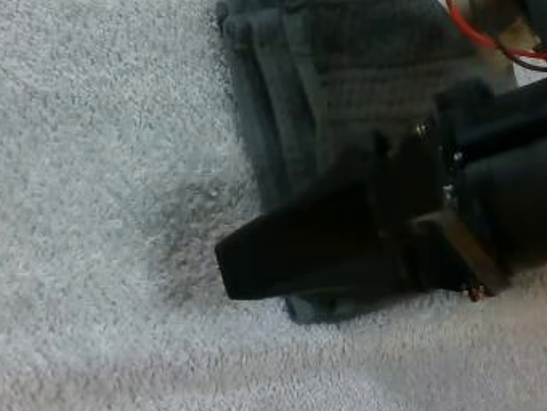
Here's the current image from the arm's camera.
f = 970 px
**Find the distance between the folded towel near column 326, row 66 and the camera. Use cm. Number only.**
34.5

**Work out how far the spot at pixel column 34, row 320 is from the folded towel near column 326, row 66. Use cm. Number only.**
13.5

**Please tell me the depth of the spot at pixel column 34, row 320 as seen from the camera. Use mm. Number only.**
277

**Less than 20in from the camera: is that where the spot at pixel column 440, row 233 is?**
Yes

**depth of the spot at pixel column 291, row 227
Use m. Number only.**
0.245

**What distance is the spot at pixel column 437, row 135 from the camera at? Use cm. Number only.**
21.8

